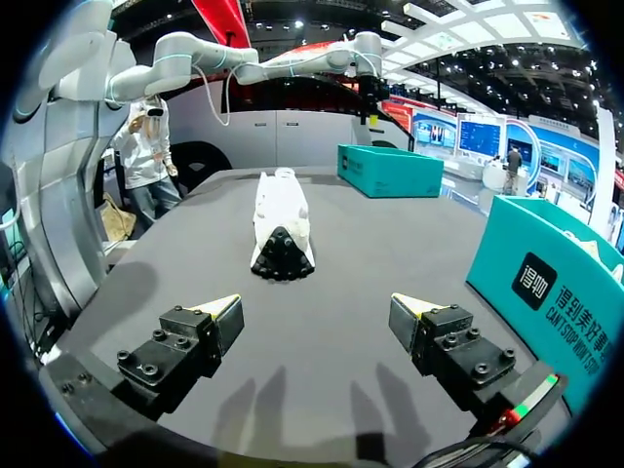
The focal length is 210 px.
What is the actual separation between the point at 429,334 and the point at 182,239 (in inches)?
17.16

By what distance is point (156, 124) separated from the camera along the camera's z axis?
39.63 inches

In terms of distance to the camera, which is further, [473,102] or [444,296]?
[473,102]

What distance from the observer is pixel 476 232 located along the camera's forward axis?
0.409m

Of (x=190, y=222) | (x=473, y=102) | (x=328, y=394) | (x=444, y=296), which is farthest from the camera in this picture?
(x=473, y=102)

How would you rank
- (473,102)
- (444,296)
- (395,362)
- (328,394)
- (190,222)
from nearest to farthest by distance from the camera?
1. (328,394)
2. (395,362)
3. (444,296)
4. (190,222)
5. (473,102)

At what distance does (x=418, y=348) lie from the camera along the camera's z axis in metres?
0.067

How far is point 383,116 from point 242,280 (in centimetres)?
315.0

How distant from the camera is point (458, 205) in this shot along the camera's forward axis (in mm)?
597

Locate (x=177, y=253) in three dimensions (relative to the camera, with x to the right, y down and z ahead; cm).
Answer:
(-25.3, 5.2, 31.5)

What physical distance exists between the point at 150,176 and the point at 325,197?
1324 mm

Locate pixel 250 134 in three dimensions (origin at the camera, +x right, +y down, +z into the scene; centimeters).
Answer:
(-87.6, -119.6, 245.1)

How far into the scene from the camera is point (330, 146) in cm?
274.5

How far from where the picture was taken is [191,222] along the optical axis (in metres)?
0.434

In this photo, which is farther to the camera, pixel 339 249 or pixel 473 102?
pixel 473 102

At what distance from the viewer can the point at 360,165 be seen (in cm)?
67.0

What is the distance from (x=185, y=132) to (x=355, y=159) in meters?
2.653

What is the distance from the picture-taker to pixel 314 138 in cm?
265.6

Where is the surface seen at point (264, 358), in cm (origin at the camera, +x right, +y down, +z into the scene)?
(-4.9, 12.7, 16.3)

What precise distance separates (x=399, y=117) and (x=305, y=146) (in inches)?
186.63

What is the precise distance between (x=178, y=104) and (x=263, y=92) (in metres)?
1.222

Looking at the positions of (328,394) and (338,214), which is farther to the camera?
(338,214)

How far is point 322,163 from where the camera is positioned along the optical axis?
284.1 cm
